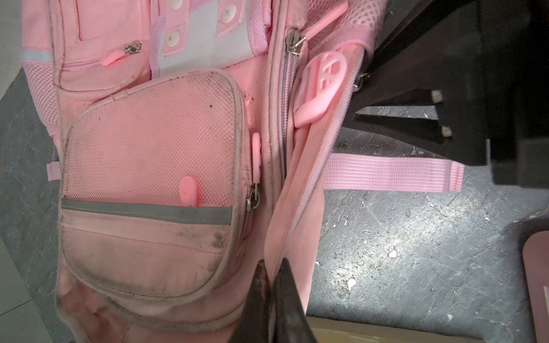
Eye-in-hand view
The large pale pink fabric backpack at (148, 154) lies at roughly 15 centimetres from the camera.
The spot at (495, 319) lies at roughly 17 centimetres from the camera.
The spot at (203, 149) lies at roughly 13 centimetres from the camera.
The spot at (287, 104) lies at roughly 11 centimetres from the camera.
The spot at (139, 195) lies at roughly 15 centimetres from the camera.
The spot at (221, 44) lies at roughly 13 centimetres from the camera.
